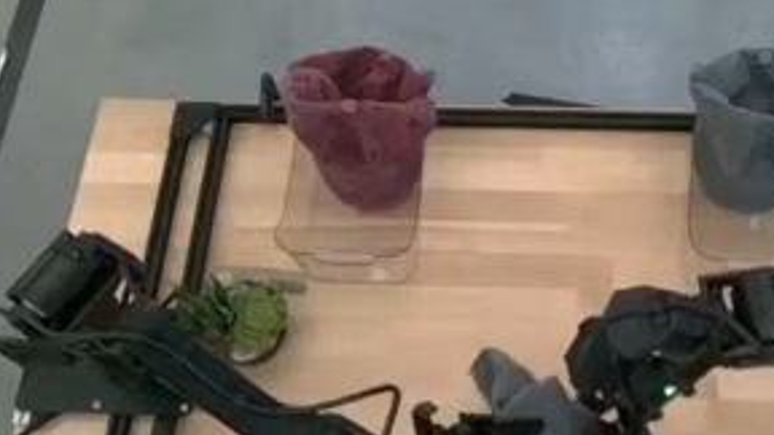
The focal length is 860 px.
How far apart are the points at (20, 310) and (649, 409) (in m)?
0.539
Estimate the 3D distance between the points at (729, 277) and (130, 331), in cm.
49.2
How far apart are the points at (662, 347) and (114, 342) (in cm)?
43.0
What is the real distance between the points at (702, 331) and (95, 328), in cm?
53.8
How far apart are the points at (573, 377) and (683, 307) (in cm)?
13.4
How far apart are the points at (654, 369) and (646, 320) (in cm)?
8.2
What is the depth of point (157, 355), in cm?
66.2
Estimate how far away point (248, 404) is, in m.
0.700
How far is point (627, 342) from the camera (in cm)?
71.9
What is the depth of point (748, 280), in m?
0.740
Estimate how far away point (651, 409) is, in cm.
80.1
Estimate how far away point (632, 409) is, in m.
0.799
